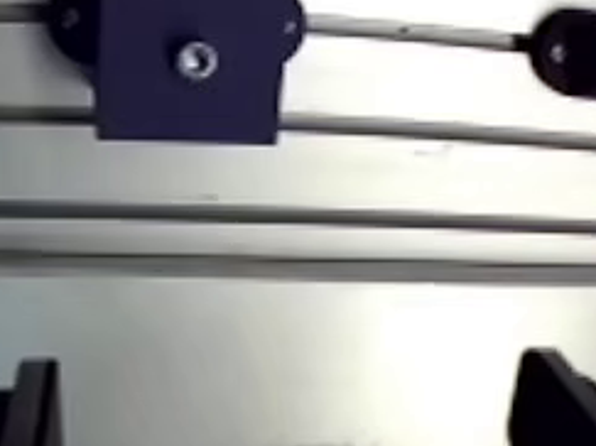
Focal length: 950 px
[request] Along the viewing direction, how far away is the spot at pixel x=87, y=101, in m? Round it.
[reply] 0.44 meters or so.
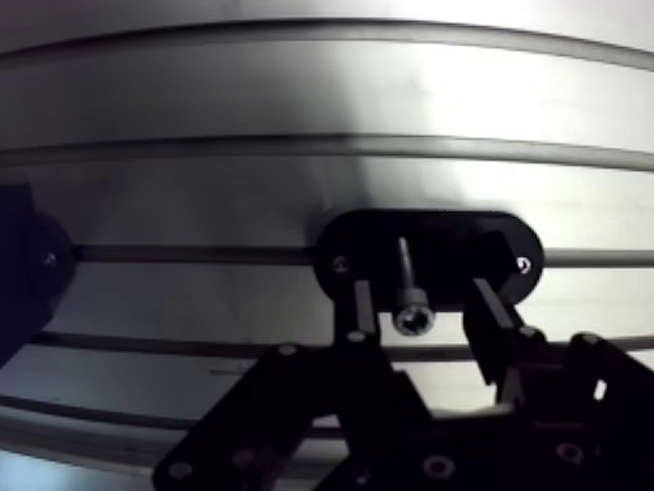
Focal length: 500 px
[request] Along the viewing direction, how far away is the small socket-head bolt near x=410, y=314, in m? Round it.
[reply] 0.18 meters or so.
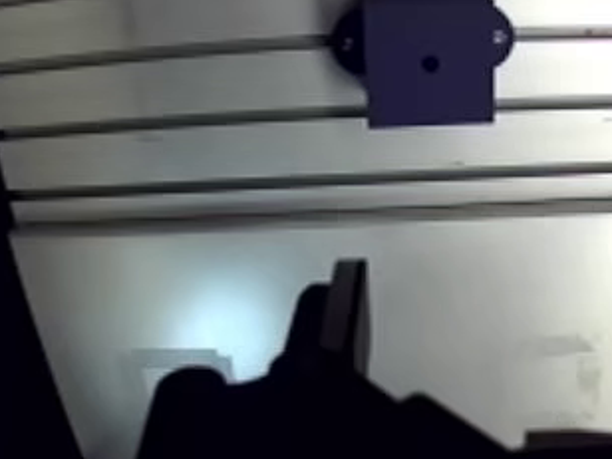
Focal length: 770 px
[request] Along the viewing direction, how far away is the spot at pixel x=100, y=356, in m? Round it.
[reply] 0.62 meters or so.
